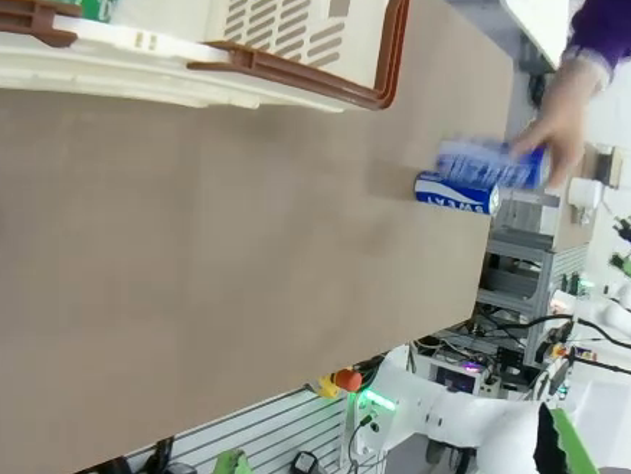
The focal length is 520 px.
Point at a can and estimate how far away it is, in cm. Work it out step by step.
Position in the image: (434, 189)
Edges: (415, 184), (499, 202)
Size in the image = √((499 − 415)² + (202 − 184)²) = 86 px
Real size ≈ 13.5 cm
Depth = focal length × real size ÷ size in the image = 520 × 13.5 ÷ 86 = 81.6 cm
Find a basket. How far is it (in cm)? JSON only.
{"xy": [258, 22], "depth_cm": 38.2}
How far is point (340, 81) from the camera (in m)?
0.290
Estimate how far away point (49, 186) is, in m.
0.346
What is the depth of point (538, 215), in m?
3.955
